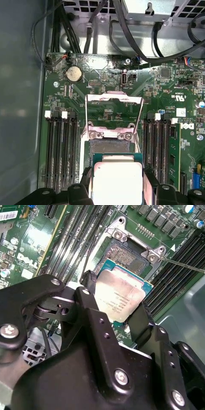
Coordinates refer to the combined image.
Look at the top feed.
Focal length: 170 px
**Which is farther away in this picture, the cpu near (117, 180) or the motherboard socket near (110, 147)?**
motherboard socket

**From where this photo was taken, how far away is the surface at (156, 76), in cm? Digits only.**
23.1

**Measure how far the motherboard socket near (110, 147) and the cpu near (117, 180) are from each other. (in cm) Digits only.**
7.4

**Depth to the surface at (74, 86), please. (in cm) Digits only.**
23.0

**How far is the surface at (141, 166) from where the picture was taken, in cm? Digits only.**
14.9

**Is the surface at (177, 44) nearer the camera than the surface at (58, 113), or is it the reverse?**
surface at (58, 113)

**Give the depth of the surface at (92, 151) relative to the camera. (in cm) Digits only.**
22.0

